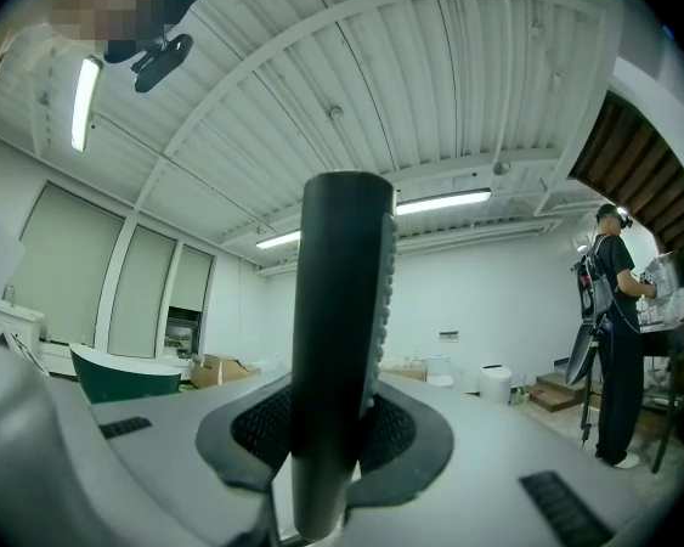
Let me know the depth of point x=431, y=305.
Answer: About 294.8 cm from the camera.
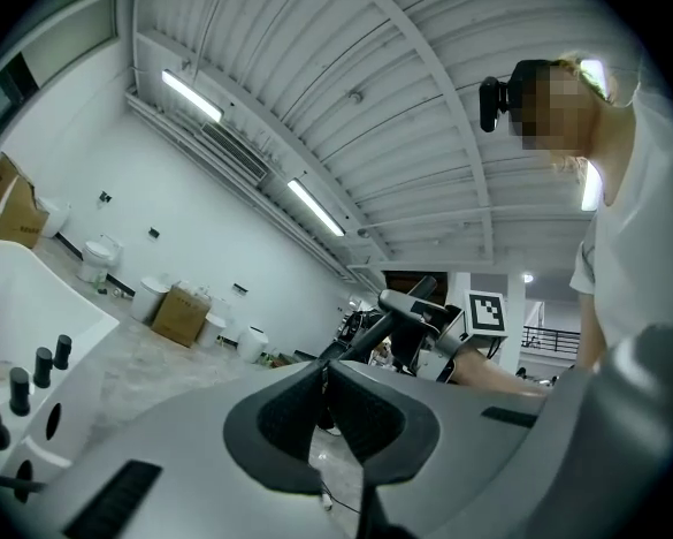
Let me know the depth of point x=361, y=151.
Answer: About 180.4 cm from the camera.
